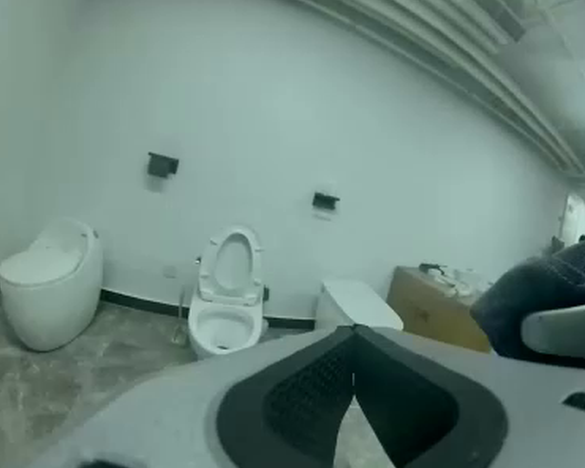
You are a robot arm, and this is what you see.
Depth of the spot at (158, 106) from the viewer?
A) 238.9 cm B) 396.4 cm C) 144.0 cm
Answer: C
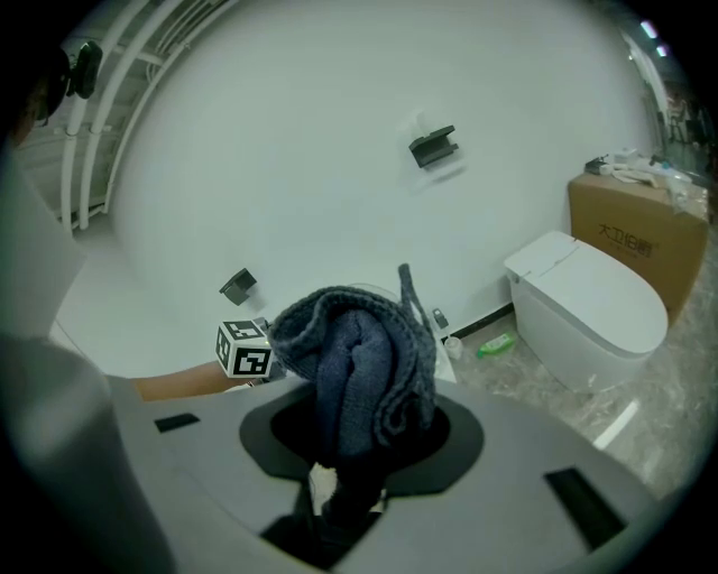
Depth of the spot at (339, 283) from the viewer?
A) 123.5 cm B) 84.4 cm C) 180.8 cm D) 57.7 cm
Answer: B
